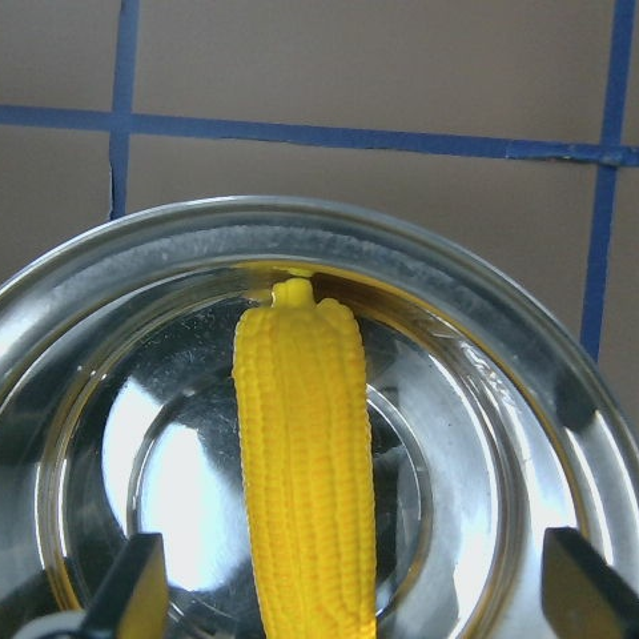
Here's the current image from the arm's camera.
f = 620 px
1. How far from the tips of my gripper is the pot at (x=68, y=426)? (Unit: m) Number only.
0.142
